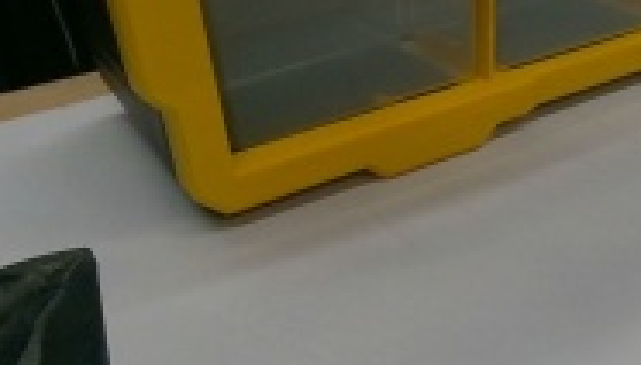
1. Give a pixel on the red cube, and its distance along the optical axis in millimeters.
There isn't a red cube in this view.
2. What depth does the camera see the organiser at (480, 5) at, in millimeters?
309 mm or so.
